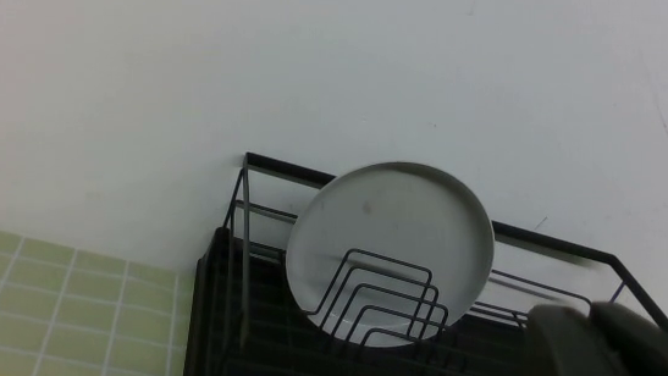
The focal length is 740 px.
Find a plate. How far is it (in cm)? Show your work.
Position in the image: (412, 215)
Opposite edges: (289, 281), (491, 226)
Size in the image = √((491 - 289)² + (281 - 226)²) = 209 px
Physical size ≈ 19.3 cm
Depth = focal length × physical size / size in the image = 740 × 19.3 / 209 = 68.3 cm
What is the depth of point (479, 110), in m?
0.709
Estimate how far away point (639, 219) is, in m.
0.768
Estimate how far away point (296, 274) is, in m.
0.691
